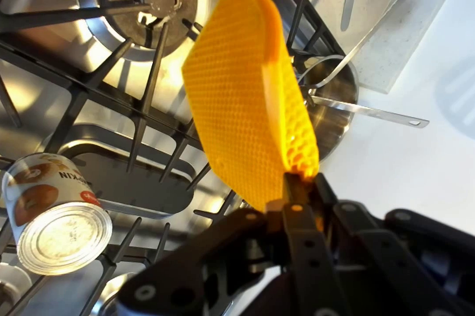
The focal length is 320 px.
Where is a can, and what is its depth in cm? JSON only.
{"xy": [58, 217], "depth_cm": 27.2}
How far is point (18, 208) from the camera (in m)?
0.284
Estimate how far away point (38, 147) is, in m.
0.386
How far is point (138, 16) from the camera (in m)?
0.382
